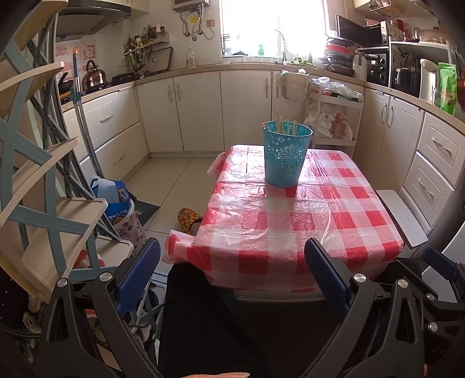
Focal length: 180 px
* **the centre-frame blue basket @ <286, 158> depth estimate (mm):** 427
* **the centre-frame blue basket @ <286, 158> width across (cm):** 11
